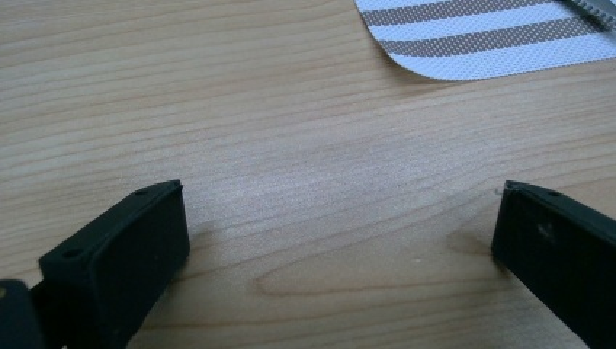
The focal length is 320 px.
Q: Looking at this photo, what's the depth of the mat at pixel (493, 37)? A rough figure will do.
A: 5 inches
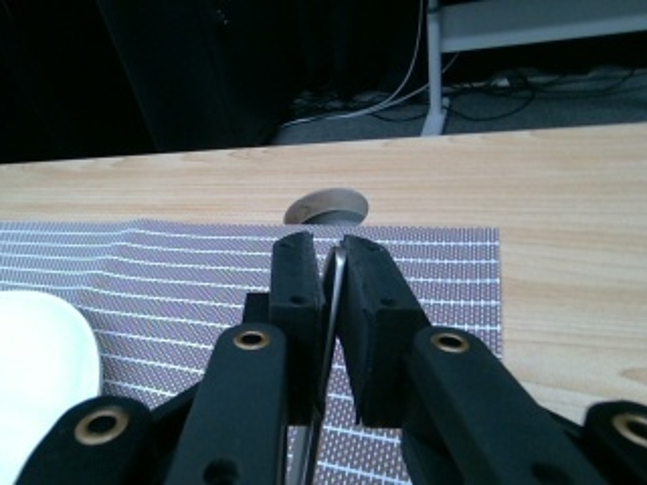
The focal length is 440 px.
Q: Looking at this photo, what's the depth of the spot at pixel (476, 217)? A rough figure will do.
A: 9 inches
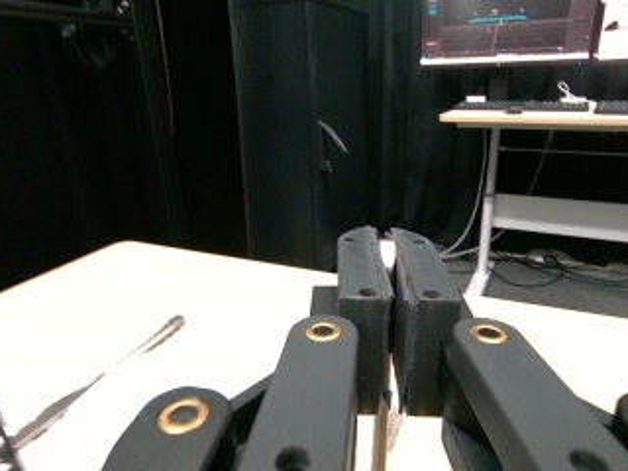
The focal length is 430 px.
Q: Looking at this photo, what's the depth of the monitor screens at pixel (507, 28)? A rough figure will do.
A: 58 inches
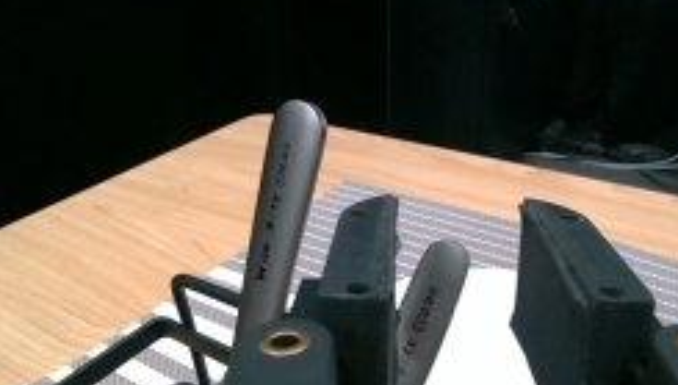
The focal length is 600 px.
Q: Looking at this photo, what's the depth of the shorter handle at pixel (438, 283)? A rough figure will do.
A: 4 inches
